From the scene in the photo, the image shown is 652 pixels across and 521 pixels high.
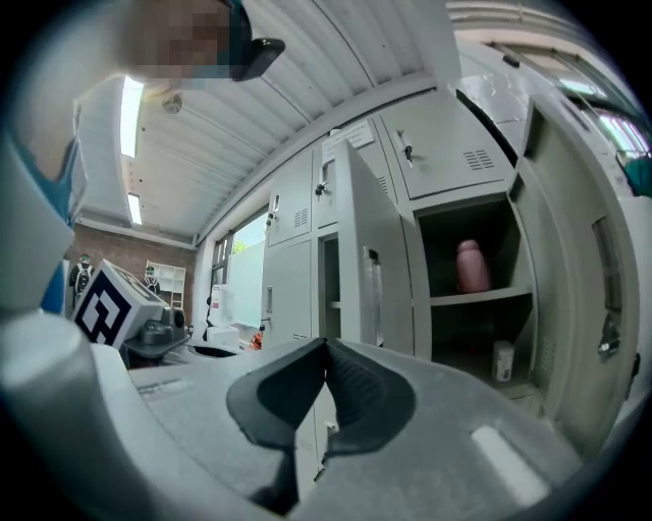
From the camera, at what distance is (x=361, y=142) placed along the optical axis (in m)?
0.459

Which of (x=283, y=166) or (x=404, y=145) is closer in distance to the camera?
(x=404, y=145)

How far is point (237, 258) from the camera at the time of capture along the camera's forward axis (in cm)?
257.5

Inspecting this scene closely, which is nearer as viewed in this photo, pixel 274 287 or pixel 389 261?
pixel 389 261

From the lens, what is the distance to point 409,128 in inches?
14.17

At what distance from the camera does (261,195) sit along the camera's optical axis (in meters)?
2.036

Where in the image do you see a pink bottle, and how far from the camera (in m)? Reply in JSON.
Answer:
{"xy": [470, 266], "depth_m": 0.302}

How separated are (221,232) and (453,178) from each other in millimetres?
3882

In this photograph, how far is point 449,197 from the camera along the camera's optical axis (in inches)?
11.26

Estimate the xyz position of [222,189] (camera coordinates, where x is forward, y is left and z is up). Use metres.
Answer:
(2.155, 1.752, 1.213)

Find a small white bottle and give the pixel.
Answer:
(502, 361)

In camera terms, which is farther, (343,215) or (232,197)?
(232,197)

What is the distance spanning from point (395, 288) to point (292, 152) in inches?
72.89

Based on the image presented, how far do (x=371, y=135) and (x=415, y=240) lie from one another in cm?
41.3

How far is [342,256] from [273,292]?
516 millimetres

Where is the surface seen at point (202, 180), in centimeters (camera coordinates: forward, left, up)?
(185.1, 195.1, 127.5)

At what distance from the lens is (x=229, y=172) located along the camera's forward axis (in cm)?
184.0

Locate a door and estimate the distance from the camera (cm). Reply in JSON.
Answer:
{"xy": [368, 268], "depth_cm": 14.6}

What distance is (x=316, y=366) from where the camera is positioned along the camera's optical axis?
0.306 feet

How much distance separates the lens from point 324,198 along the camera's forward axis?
1.687 ft
